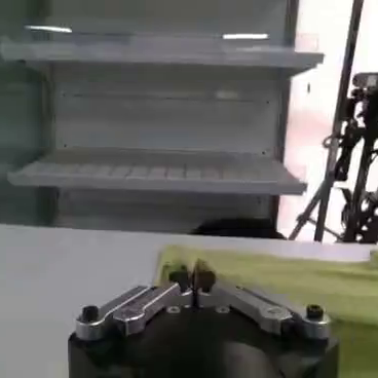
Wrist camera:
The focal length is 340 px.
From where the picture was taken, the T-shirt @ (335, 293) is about 0.38 m away.
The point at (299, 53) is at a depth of 0.93 m.
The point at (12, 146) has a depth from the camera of 1.06 m.
